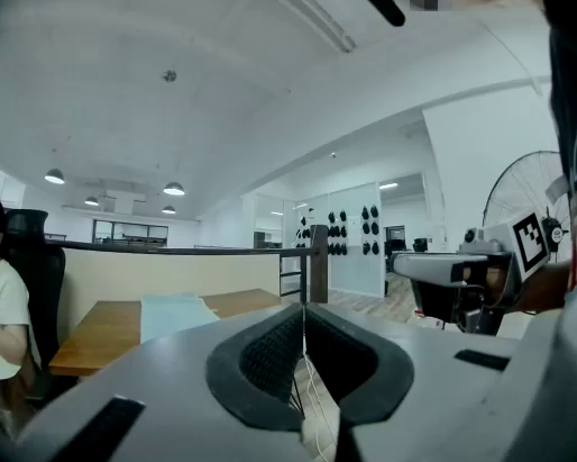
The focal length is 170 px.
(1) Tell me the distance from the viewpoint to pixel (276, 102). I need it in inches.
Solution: 96.5 inches
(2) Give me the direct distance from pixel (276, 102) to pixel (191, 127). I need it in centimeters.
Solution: 180.9 centimeters
